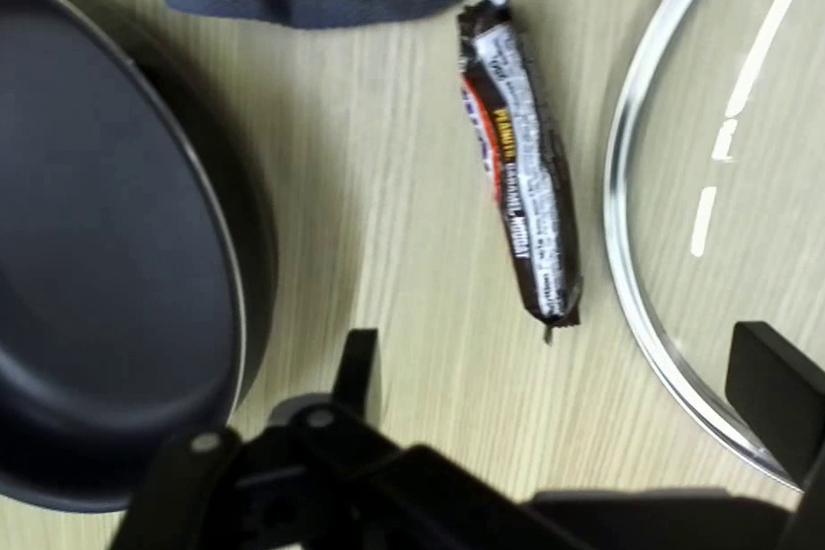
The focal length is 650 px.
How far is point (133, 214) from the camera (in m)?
0.340
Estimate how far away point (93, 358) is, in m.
0.382
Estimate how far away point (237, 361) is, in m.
0.283
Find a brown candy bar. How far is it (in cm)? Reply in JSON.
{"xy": [525, 164], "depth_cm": 25.3}
